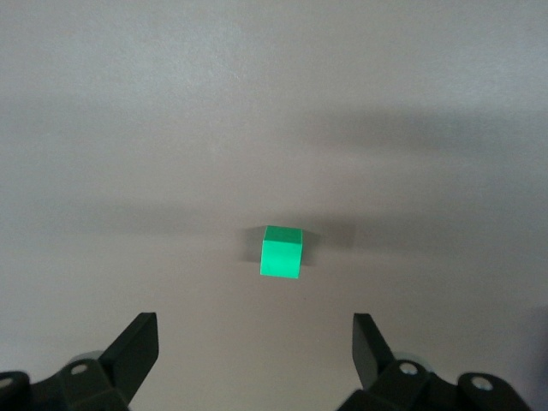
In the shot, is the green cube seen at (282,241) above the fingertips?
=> yes
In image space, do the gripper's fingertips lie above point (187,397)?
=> yes
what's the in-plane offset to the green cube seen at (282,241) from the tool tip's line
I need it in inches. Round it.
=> right by 1 in, up by 1 in
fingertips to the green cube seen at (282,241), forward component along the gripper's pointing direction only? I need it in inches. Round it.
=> about 4 in
